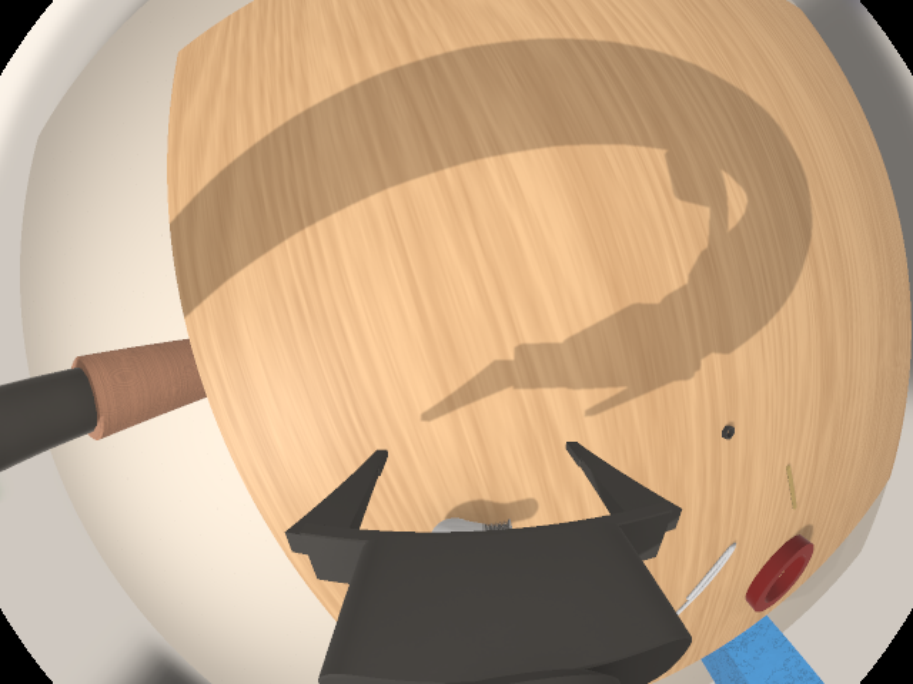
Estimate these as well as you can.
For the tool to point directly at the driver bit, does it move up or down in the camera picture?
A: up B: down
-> B
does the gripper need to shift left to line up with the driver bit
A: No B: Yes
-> A
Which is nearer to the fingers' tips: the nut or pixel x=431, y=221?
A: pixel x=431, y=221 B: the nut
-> A
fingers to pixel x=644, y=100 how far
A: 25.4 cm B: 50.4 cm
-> A
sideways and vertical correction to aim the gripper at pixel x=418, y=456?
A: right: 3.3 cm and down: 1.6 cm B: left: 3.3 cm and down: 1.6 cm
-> B
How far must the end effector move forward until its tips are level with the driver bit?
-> 0.6 cm.
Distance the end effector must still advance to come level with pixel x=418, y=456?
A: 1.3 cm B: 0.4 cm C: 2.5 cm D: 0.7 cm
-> C
